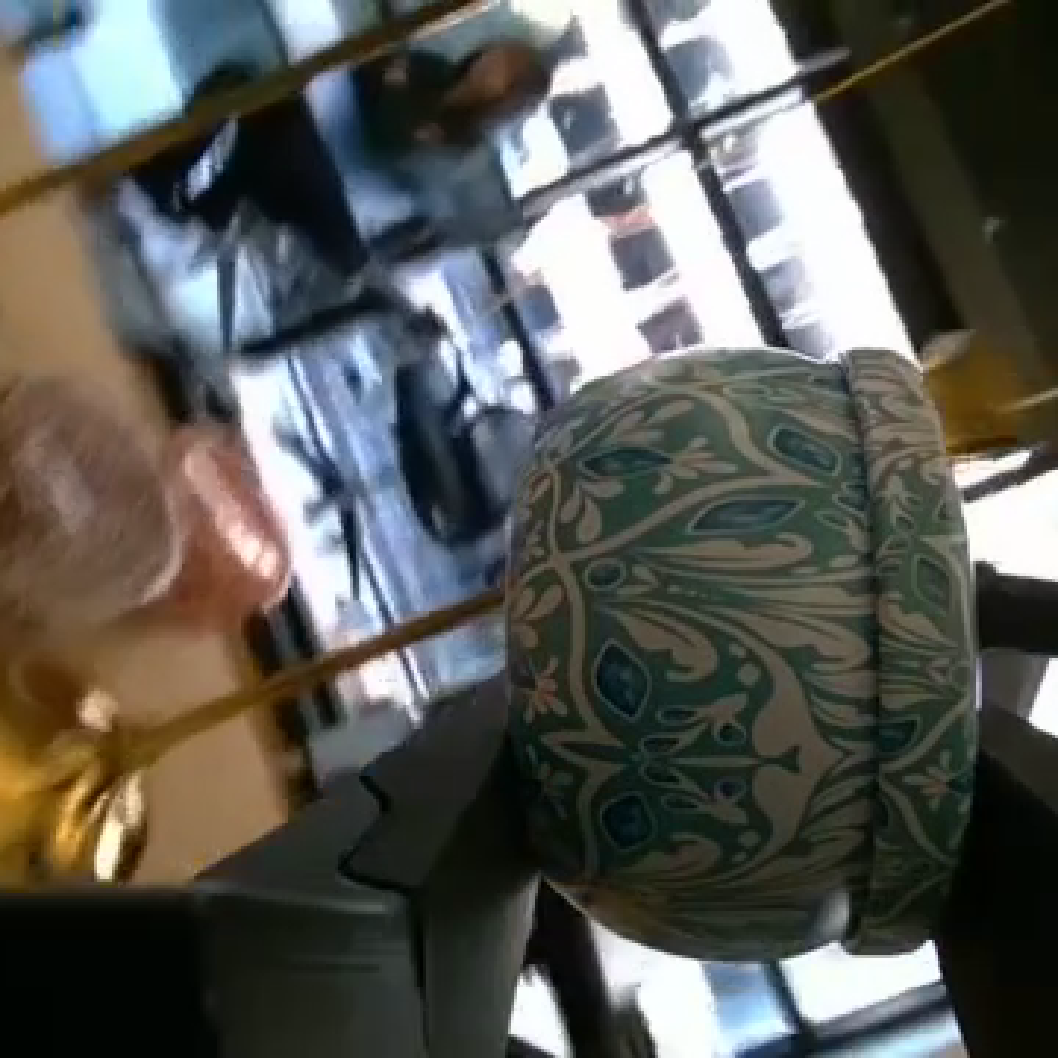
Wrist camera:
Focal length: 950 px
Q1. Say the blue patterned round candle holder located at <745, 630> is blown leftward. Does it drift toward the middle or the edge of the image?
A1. the middle

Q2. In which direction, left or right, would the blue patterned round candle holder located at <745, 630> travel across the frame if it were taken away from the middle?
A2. right

